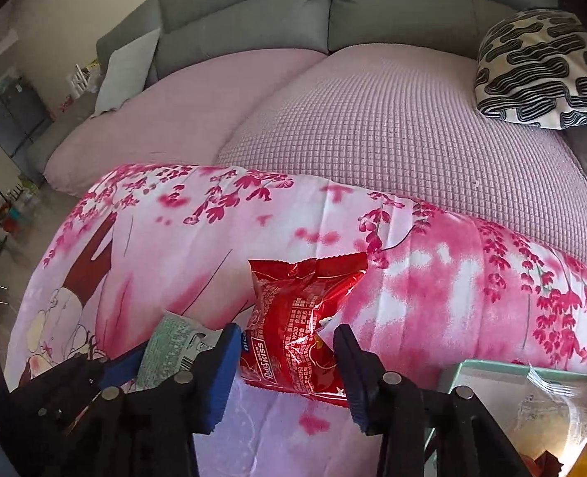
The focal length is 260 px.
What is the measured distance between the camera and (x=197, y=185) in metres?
0.26

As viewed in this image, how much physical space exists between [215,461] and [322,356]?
0.351 ft

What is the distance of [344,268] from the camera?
0.391ft

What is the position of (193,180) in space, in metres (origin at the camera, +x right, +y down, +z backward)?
(-0.113, -0.069, -0.270)

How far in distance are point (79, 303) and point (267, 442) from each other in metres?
0.23

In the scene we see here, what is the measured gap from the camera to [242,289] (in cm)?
17.5

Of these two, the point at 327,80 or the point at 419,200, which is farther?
the point at 327,80

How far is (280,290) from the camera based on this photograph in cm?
11.8

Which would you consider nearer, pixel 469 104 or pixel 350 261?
pixel 350 261

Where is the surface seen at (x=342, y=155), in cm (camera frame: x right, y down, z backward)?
(4.8, -8.2, -23.8)

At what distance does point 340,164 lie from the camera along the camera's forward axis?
0.23 m

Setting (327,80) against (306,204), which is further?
(327,80)

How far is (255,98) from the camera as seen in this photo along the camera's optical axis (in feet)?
1.41

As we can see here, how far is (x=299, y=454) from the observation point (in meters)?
0.11

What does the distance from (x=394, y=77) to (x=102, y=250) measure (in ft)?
1.50

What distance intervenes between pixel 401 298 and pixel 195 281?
151 mm

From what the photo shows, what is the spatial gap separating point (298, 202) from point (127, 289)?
17.3cm

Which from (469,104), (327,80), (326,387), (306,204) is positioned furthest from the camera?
(327,80)

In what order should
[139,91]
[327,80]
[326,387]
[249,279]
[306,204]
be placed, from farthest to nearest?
[139,91], [327,80], [306,204], [249,279], [326,387]

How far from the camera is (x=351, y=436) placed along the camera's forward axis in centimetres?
10.7

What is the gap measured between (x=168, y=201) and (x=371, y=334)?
23.7 cm

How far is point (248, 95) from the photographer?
437 mm

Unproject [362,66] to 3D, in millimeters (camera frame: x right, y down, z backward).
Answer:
(124, -312, -370)
